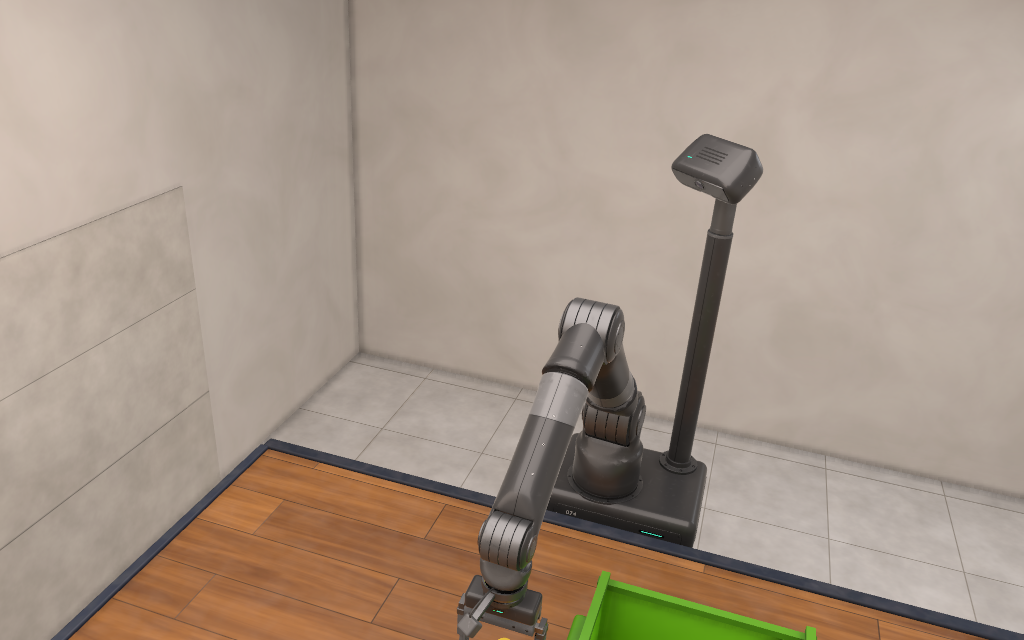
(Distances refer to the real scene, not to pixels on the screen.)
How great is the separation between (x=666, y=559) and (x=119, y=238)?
5.691 feet

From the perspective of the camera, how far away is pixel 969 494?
3210 millimetres

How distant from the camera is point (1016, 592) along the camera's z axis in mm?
2734

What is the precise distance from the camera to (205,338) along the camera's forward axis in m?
2.764

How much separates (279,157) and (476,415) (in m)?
1.355

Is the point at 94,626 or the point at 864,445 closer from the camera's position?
the point at 94,626

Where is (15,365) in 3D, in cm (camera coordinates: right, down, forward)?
(-126.1, 11.6, 203.3)

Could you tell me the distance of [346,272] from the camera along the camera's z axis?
3.668 m

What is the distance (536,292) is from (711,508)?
1.159 meters

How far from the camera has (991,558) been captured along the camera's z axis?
2.879m

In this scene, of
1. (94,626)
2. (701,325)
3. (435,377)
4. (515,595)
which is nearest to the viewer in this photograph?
(515,595)

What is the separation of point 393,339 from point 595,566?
238.3 centimetres

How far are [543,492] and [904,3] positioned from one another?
2.318 m

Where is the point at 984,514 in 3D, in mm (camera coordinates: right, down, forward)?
(1831, 754, 3101)

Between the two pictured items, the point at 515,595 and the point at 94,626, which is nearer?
the point at 515,595

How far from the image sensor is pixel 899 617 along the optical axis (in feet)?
5.103

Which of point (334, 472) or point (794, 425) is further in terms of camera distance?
point (794, 425)

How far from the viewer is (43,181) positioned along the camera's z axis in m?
2.014

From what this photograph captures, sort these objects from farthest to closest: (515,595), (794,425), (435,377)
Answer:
(435,377)
(794,425)
(515,595)

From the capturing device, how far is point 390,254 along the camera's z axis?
12.027 ft

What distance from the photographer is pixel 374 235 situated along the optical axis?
365.1 cm

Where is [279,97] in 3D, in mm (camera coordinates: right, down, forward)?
(-845, -809, 2910)

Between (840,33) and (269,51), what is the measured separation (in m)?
1.971
